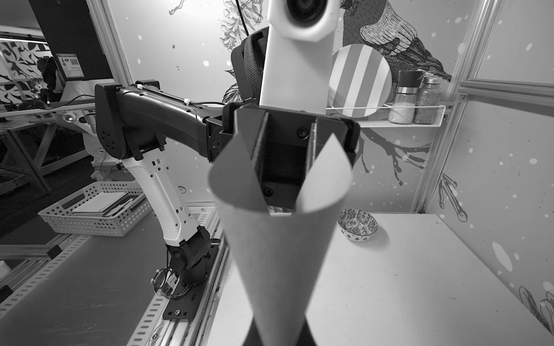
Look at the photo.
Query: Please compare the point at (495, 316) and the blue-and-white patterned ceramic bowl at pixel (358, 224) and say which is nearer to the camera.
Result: The point at (495, 316) is in front.
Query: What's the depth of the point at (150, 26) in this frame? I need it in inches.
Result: I'd say 21.7 in.
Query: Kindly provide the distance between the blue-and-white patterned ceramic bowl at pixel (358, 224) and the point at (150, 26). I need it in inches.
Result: Estimated: 33.2 in.
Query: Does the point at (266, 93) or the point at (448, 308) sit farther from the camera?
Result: The point at (448, 308) is the farther one.
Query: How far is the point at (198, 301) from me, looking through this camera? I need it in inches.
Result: Roughly 18.2 in.
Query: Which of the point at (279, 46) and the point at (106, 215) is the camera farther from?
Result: It would be the point at (106, 215).
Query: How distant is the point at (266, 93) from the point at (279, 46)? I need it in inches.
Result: About 1.1 in, straight-line.
